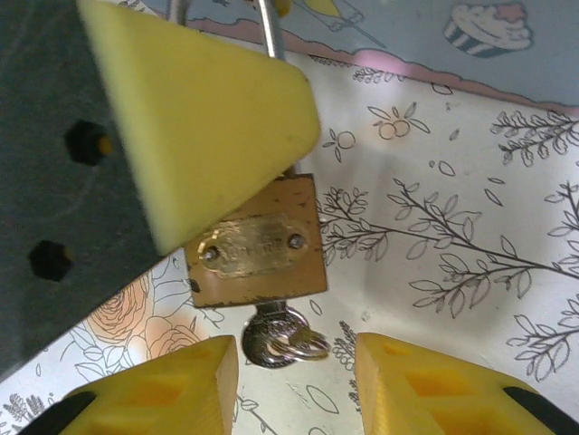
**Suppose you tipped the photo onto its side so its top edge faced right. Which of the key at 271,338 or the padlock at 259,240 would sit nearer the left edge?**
The key.

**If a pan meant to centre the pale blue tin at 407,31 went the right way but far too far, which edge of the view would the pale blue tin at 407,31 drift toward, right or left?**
Left.

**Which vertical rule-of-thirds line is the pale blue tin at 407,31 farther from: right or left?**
Left.

